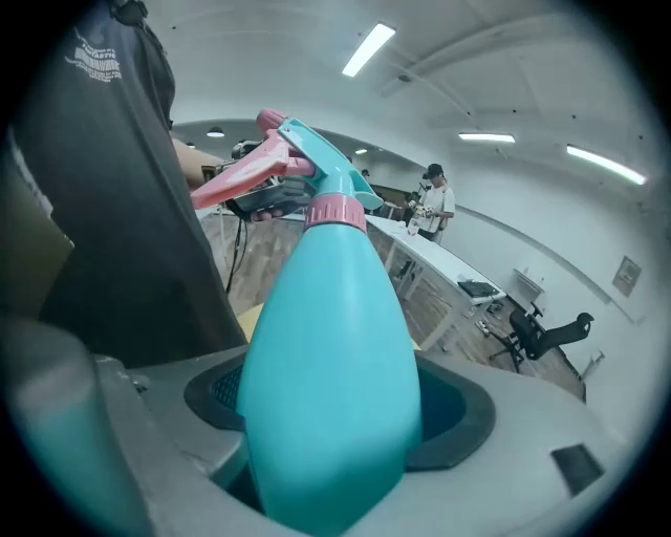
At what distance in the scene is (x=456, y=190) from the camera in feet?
12.775

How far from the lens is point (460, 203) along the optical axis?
12.511ft

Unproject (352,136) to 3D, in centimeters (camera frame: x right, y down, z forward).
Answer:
(47.3, -321.1, 327.9)

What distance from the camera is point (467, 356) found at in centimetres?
131.2

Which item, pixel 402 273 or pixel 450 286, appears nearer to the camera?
pixel 450 286

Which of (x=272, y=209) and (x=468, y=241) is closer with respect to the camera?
(x=272, y=209)

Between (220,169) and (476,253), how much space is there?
5176mm

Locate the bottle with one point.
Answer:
(330, 346)

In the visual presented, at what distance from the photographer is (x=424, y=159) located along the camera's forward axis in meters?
3.775

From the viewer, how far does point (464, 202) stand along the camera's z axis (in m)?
3.657

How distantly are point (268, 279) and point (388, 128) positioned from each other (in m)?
4.506

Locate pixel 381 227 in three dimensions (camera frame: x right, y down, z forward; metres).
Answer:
(0.520, -0.435, 1.679)

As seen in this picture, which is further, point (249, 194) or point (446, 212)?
point (446, 212)

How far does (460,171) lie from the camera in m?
3.660

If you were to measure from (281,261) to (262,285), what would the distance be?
59.4 centimetres

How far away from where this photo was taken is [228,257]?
6.853 feet

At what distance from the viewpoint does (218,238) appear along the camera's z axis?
250.4 centimetres

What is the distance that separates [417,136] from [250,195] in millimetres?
5250
